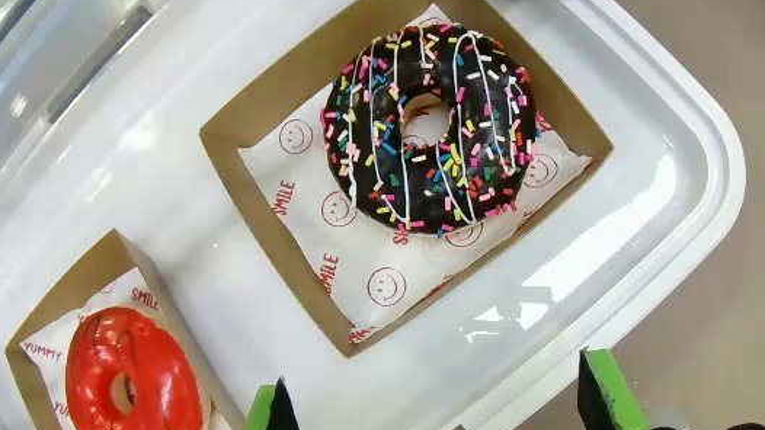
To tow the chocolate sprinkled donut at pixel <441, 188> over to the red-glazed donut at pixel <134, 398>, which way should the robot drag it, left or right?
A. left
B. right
A
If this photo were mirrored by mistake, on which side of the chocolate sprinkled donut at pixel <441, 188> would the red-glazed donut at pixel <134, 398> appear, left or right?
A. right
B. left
A
